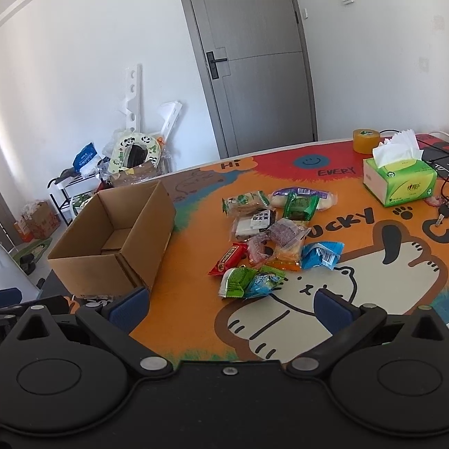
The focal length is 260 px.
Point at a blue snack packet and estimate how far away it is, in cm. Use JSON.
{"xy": [321, 253], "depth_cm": 33.1}
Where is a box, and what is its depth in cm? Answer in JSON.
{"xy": [404, 181], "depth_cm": 38.0}
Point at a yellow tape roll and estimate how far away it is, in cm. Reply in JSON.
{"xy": [365, 139], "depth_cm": 58.9}
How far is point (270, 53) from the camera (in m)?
1.663
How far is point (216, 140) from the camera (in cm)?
206.8
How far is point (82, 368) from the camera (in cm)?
4.8
